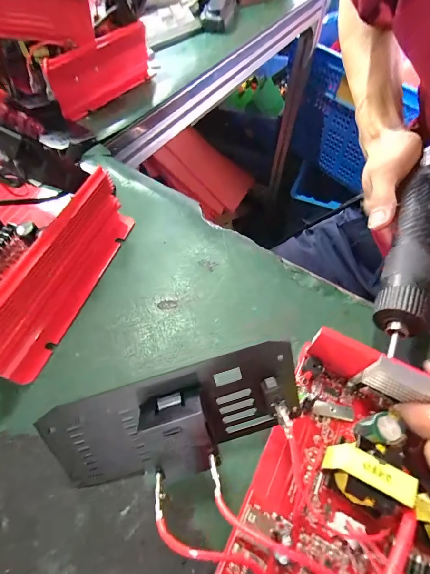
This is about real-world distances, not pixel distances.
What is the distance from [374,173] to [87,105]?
359mm

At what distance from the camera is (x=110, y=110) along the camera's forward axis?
1.264 feet

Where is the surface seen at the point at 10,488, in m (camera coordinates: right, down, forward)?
(-0.119, 0.117, 0.173)

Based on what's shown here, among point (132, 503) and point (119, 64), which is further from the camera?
point (119, 64)

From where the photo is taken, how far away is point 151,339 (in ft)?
0.742

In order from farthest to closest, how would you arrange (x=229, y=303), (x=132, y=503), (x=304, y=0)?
1. (x=304, y=0)
2. (x=229, y=303)
3. (x=132, y=503)

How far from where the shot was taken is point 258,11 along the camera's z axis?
0.563 m

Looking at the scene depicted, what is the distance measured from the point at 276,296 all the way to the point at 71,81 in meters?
0.350

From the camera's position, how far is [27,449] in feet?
0.600

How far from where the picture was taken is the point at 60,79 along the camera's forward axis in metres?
0.329

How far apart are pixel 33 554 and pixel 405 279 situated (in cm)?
27.4

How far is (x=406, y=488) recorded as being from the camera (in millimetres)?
136

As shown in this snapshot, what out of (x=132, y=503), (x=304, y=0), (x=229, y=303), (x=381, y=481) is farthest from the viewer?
(x=304, y=0)

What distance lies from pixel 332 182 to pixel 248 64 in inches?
20.17

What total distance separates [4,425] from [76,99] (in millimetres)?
367

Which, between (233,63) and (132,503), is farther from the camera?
(233,63)

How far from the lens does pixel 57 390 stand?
7.96 inches

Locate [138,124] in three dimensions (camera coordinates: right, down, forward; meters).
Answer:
(-0.096, -0.204, 0.371)

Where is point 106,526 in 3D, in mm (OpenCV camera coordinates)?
(-60, 132, 164)

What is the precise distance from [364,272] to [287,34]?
0.508 meters

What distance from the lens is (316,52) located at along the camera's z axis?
2.475 ft

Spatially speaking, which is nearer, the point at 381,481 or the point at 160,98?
the point at 381,481

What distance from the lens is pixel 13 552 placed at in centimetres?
15.7
